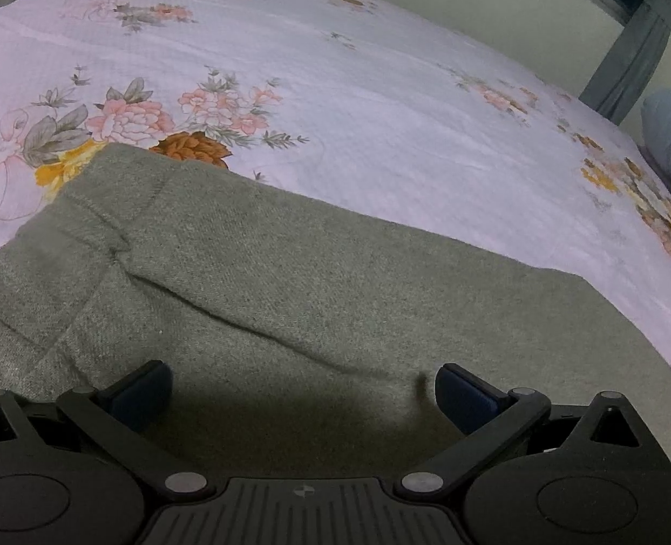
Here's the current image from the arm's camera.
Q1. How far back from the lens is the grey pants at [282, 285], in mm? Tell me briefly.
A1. About 171 millimetres.

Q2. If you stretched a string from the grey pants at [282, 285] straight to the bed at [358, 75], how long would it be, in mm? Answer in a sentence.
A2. It's about 329 millimetres.

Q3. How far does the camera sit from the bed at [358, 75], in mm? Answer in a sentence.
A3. I'd estimate 408 millimetres.

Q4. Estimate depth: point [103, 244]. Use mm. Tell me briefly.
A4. Depth: 132 millimetres.

